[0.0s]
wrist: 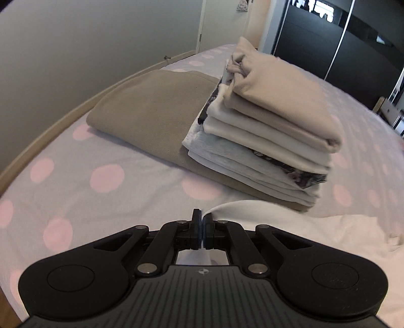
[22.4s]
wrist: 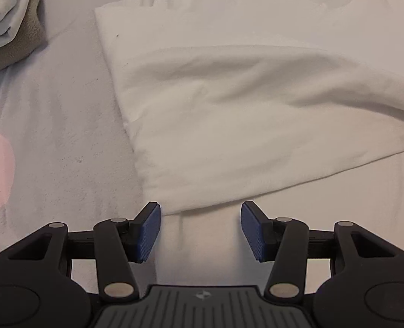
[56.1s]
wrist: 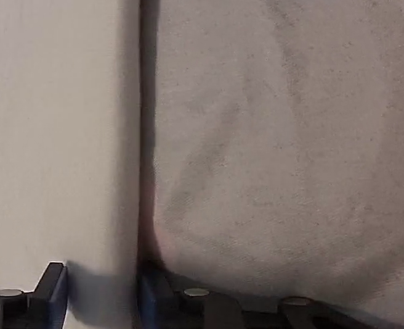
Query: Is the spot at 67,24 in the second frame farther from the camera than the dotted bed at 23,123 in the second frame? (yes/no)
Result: Yes.
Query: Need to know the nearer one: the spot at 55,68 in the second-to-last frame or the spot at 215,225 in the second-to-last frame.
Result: The spot at 215,225 in the second-to-last frame.
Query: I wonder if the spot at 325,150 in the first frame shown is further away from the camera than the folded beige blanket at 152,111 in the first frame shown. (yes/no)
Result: No.
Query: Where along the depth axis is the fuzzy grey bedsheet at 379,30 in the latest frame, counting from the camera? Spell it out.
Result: Nine centimetres.
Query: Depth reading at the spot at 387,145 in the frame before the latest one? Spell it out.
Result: Twenty-two centimetres.
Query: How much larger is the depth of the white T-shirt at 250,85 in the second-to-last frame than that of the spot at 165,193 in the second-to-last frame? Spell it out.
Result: Three centimetres.
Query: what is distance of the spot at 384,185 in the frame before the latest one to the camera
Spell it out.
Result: Twenty-one centimetres.
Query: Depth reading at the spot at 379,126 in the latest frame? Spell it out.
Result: Nine centimetres.
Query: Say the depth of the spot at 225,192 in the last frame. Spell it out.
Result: Twelve centimetres.
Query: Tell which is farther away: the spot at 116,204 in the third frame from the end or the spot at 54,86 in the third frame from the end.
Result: The spot at 54,86 in the third frame from the end.
